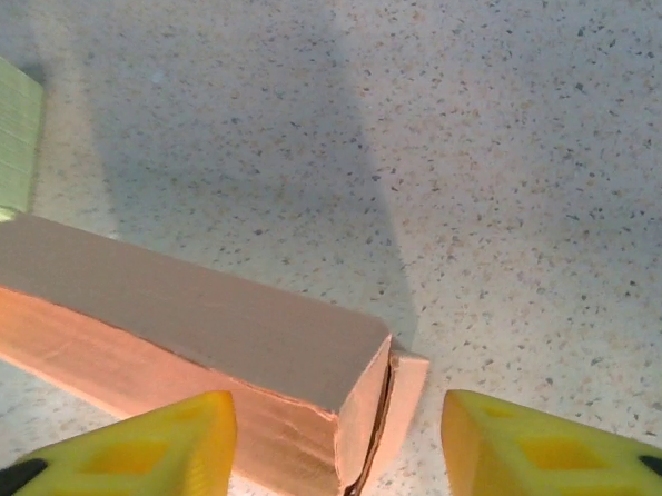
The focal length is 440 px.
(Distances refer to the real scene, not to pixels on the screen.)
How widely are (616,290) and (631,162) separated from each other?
0.06 metres

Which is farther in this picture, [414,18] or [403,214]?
[414,18]

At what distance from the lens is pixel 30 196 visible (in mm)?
293

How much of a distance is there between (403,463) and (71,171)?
27.2 cm

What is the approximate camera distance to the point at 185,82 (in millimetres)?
284

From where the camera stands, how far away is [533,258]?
0.667 feet

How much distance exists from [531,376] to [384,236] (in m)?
0.09

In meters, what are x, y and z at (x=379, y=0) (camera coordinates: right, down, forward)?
(0.029, -0.148, 0.260)

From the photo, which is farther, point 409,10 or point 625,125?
point 409,10

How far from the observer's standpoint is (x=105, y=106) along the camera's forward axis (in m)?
0.30

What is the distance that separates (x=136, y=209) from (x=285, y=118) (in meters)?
0.11

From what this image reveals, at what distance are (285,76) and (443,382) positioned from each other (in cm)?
19.5

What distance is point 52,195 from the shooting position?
29.0 centimetres

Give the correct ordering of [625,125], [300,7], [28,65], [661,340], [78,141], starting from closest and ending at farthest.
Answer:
[661,340] → [625,125] → [300,7] → [78,141] → [28,65]

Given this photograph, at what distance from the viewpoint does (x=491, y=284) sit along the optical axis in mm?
205

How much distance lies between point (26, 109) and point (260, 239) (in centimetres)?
20.1

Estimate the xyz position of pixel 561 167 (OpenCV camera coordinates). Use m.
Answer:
(0.112, -0.039, 0.210)

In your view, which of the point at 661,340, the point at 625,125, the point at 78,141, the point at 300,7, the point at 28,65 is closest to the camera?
the point at 661,340

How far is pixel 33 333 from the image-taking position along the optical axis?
142 mm

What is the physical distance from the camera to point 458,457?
0.08 m

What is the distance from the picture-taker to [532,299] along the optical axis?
0.653 feet

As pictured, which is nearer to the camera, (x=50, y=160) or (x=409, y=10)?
(x=409, y=10)

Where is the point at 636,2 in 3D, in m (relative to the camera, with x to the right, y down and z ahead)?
(0.155, -0.124, 0.219)
